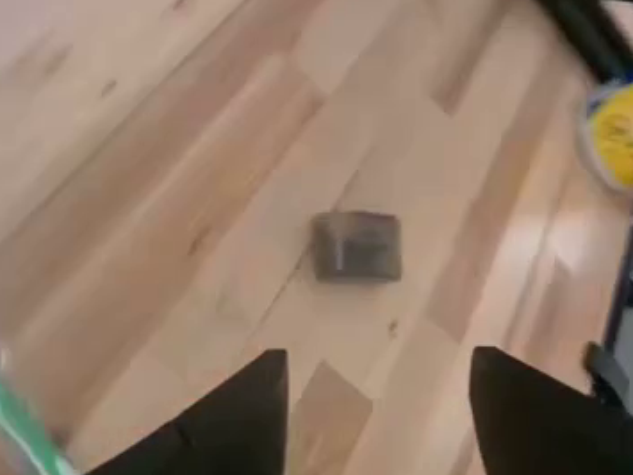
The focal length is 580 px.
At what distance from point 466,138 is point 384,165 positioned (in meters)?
0.10

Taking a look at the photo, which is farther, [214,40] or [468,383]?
[468,383]

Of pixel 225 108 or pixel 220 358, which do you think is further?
pixel 225 108

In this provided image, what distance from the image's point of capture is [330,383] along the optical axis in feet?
1.09

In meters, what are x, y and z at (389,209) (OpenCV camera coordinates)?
(0.050, -0.018, 0.393)

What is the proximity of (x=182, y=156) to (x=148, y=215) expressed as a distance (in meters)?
0.04

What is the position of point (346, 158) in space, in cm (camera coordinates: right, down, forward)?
(2.0, -5.2, 38.5)

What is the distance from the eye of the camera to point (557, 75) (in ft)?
1.84

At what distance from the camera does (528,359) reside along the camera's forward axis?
43.2 centimetres

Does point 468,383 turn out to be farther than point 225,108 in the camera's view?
Yes

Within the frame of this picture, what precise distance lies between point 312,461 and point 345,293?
100 millimetres

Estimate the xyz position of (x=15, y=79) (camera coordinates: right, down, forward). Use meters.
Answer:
(-0.144, -0.075, 0.283)

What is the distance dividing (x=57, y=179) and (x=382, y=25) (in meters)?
0.27

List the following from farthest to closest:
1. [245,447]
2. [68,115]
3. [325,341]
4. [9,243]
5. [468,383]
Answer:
[468,383] → [325,341] → [68,115] → [9,243] → [245,447]

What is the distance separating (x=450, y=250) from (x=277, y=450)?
13.52 inches

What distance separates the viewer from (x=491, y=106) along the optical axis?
1.606ft

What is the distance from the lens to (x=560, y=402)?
0.08 m

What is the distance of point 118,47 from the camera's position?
31.7cm

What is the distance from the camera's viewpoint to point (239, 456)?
0.07m

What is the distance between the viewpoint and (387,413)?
348 mm

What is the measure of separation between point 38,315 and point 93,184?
69 mm

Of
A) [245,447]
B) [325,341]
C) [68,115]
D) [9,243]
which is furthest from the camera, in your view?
[325,341]

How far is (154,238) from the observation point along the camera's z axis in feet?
0.98
